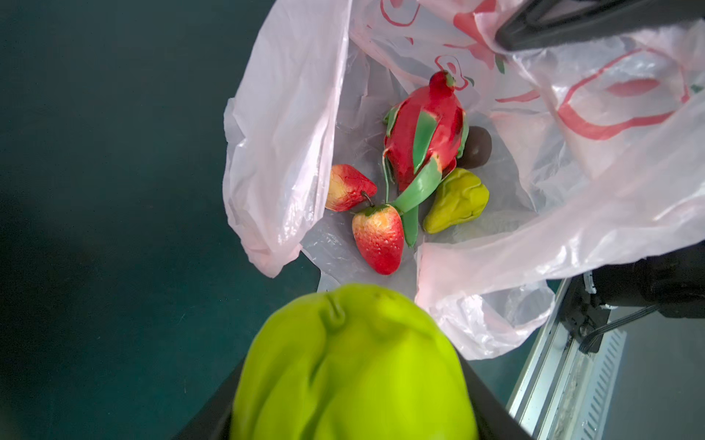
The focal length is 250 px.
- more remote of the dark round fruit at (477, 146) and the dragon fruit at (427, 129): the dark round fruit
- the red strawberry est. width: 2.0 in
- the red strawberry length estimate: 2.9 in
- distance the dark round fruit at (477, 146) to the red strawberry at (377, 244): 8.0 in
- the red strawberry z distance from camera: 10.3 in
